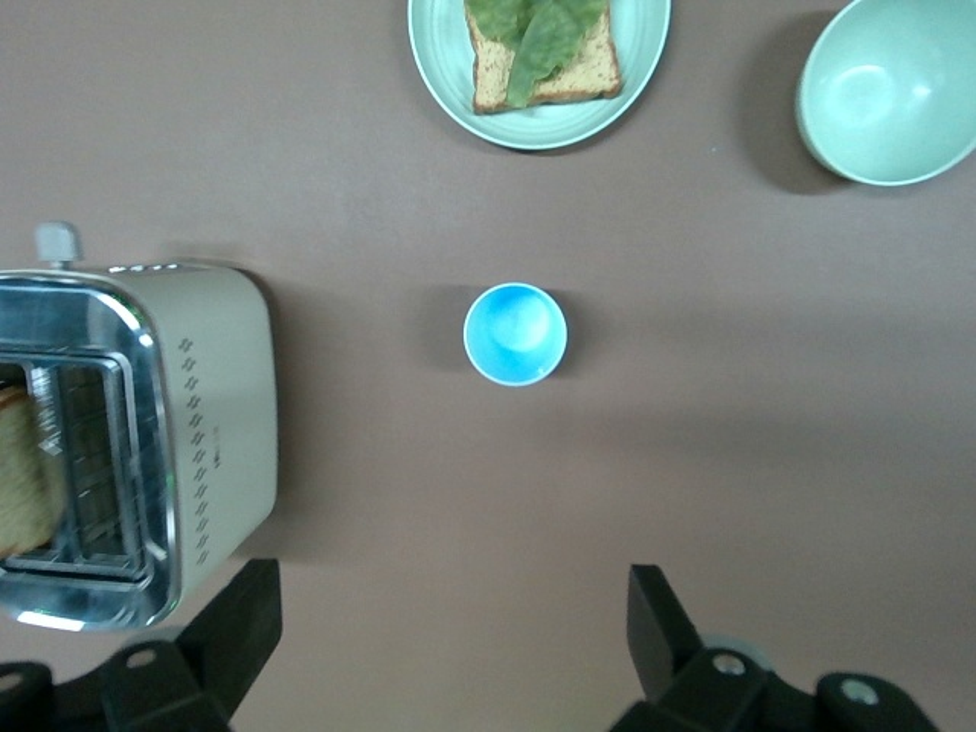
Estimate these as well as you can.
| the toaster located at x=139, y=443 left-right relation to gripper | Left |
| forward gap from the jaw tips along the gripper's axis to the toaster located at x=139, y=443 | 21.6 centimetres |
